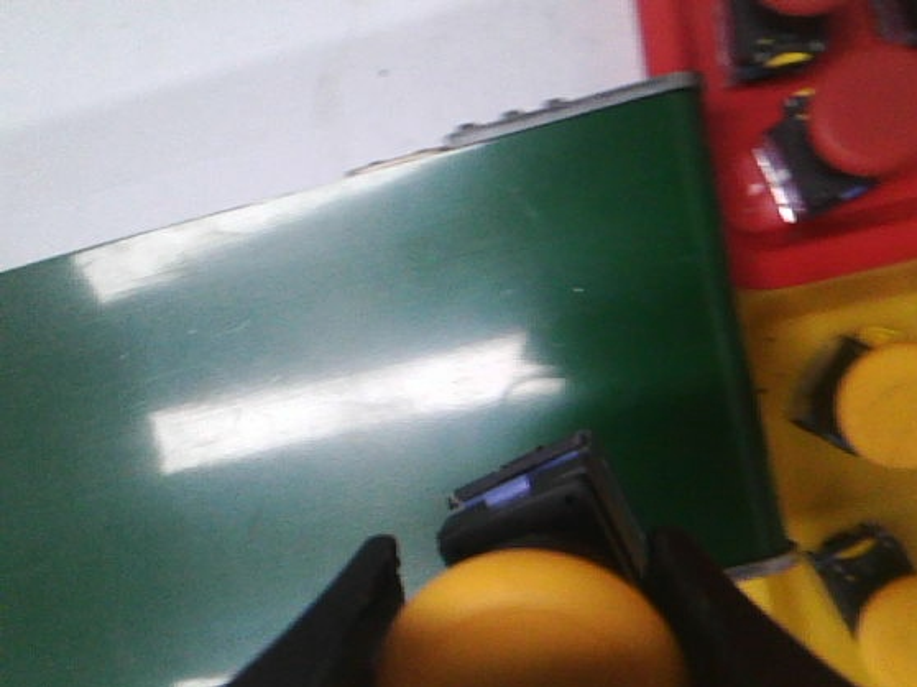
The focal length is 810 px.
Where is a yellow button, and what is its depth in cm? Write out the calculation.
Position in the image: (907, 395)
Edges: (905, 342), (905, 467)
Span in pixels = 467 - 342 = 125 px
True span: about 3.7 cm
Depth = focal length * true span / span in pixels = 810 * 3.7 / 125 = 24.0 cm
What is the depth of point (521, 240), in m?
0.252
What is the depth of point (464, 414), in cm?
25.5
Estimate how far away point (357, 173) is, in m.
0.256
